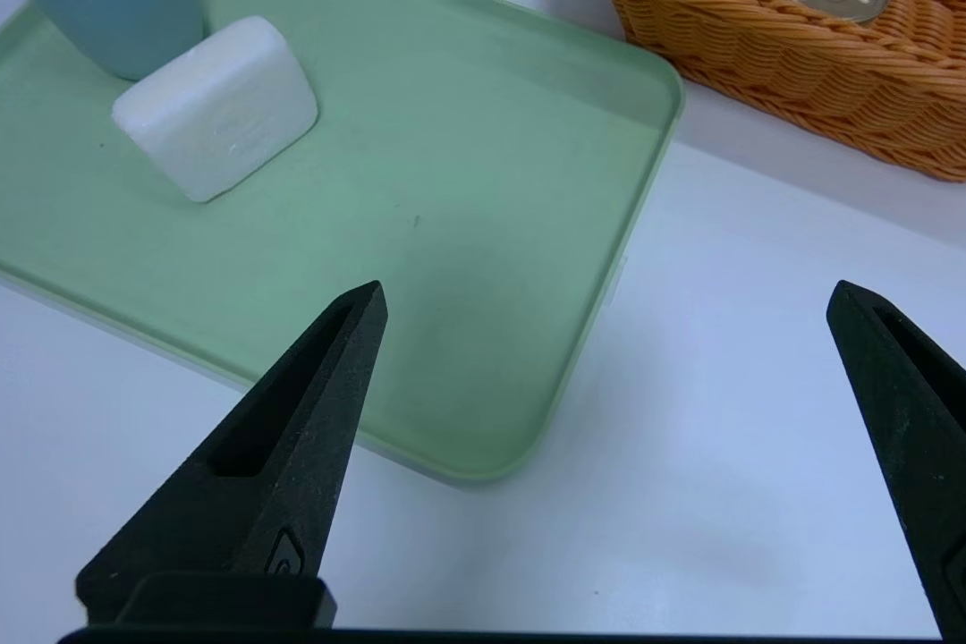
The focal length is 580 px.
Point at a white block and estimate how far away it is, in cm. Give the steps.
Pixel: (217, 110)
Edges: (150, 157), (297, 62)
Span in pixels = sqrt((297 - 150)^2 + (157 - 62)^2) = 175 px
Real span ≈ 8.3 cm
Depth = focal length * real span / span in pixels = 580 * 8.3 / 175 = 27.5 cm
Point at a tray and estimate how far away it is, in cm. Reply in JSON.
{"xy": [456, 189], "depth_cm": 31.6}
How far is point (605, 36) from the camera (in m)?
0.346
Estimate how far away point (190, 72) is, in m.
0.263
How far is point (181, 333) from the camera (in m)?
0.282
